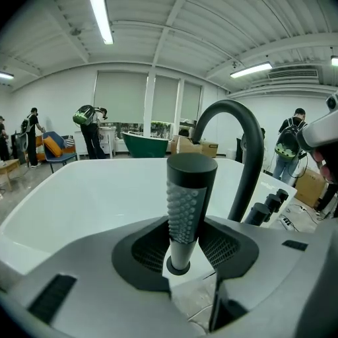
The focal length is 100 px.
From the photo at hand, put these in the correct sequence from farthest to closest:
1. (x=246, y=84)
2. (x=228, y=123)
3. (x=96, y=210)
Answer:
(x=228, y=123) > (x=246, y=84) > (x=96, y=210)

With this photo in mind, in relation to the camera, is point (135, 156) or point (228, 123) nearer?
point (135, 156)

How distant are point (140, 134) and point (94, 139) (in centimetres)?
141.3

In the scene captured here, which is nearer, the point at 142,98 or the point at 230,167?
the point at 230,167

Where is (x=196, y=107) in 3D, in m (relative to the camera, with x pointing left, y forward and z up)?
(-0.861, 2.920, 2.065)

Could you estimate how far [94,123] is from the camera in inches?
61.80

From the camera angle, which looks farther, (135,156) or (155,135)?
(155,135)

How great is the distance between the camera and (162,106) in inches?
105.30

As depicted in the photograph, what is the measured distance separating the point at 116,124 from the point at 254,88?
419.7 centimetres

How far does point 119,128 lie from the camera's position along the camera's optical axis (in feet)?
8.82

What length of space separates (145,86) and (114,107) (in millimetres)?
1016

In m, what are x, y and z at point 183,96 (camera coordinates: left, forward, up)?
(-0.384, 2.693, 2.259)

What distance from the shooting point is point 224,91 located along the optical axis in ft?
9.22

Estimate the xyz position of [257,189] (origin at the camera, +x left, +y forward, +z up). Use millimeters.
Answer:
(-691, 596, -167)

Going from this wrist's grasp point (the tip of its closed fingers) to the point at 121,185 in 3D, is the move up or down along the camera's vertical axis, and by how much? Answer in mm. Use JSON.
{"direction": "down", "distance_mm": 61}

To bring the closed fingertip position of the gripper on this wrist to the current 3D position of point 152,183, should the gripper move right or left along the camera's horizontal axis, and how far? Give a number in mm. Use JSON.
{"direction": "left", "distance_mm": 147}

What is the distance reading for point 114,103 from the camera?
92.78 inches

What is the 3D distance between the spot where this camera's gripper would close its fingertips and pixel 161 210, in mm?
703

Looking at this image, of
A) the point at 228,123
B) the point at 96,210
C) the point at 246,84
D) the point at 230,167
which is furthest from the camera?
the point at 228,123

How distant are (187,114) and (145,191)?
3030 mm

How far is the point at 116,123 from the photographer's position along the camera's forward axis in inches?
101.80

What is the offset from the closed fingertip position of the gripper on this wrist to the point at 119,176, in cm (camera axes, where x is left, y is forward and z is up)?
(36.3, 55.0, 0.3)

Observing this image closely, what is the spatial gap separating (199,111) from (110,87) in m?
2.77

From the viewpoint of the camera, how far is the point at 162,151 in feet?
8.24

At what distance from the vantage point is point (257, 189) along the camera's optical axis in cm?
59.7

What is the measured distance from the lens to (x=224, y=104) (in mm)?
135

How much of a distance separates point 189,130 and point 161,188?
2.96 metres
